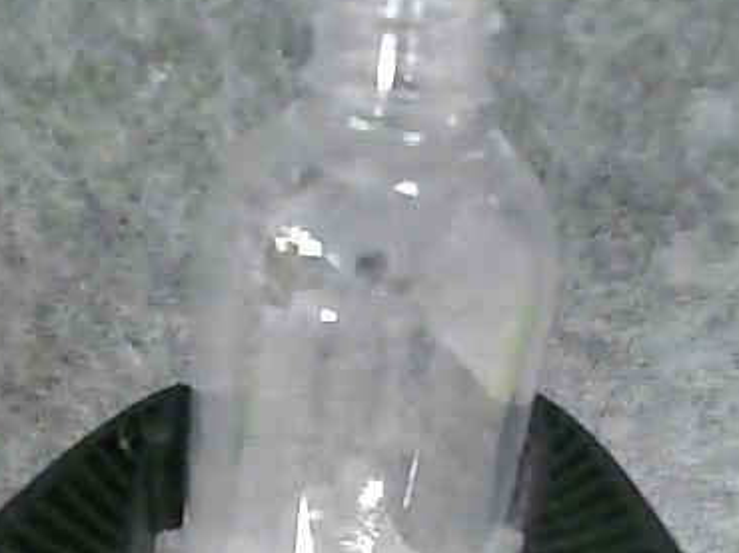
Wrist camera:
depth reading for the point at column 678, row 72 = 5.6 inches.
point-to-point distance the point at column 678, row 72–the point at column 278, row 412 = 3.1 inches.
the point at column 398, row 462 distance from lens = 5.5 inches.
the point at column 168, row 98 camera depth = 5.2 inches.
